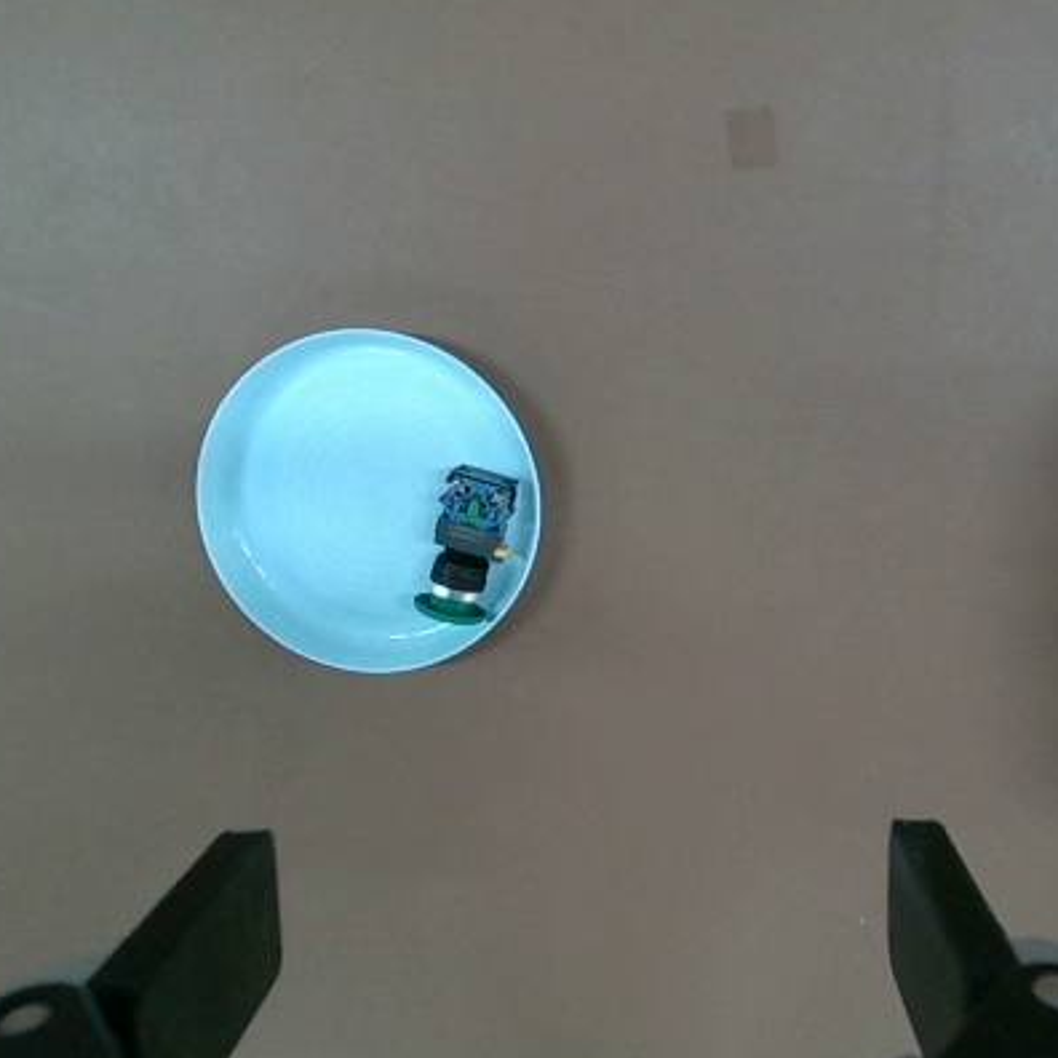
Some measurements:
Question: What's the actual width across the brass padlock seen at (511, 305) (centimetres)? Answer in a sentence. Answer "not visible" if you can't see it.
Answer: not visible

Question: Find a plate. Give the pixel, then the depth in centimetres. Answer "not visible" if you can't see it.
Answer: (287, 495), 56.2 centimetres

